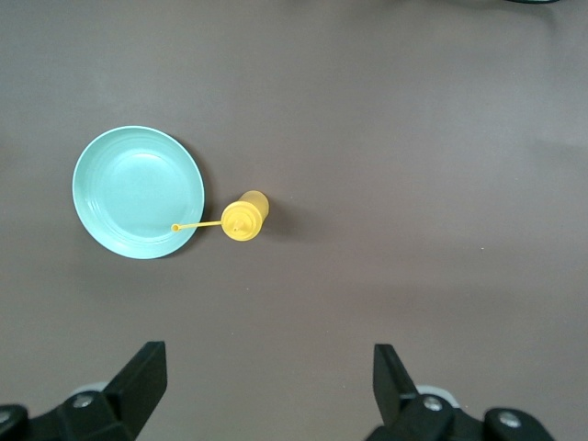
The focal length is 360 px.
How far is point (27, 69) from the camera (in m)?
0.523
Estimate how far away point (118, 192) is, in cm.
54.7
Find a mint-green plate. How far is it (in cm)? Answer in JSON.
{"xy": [138, 186], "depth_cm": 54.6}
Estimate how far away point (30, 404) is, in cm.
61.5
